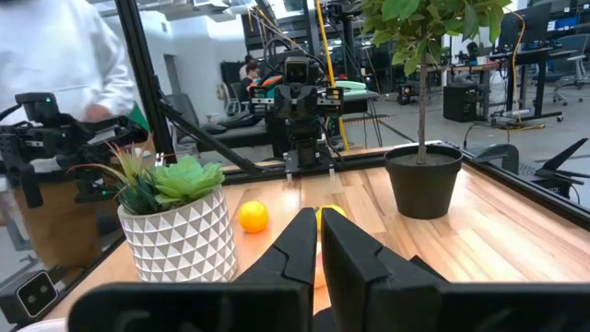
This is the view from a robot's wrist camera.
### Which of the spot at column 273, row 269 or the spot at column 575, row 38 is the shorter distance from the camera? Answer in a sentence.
Between the spot at column 273, row 269 and the spot at column 575, row 38, the one closer to the camera is the spot at column 273, row 269.

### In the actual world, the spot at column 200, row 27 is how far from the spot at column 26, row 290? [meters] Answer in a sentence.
Taking depth into account, the spot at column 200, row 27 and the spot at column 26, row 290 are 5.0 meters apart.

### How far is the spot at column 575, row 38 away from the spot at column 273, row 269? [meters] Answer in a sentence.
The vector from the spot at column 575, row 38 to the spot at column 273, row 269 has a length of 6.0 meters.

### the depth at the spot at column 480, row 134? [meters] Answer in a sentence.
The depth of the spot at column 480, row 134 is 3.6 meters.

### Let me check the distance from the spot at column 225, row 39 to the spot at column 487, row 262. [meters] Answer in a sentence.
The Euclidean distance from the spot at column 225, row 39 to the spot at column 487, row 262 measures 5.1 meters.

